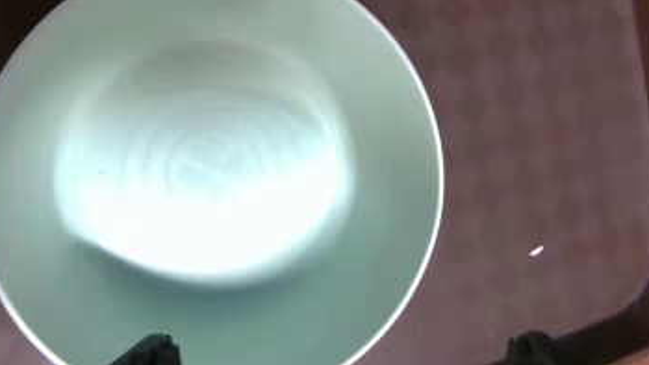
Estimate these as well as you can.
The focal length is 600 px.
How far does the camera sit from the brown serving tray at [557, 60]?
23.3 cm

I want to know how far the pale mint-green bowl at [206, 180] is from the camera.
19.6 cm

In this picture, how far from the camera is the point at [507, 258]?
23.5 cm

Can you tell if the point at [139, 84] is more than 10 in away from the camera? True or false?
False

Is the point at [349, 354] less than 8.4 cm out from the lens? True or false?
False

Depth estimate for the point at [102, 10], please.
15.1 cm

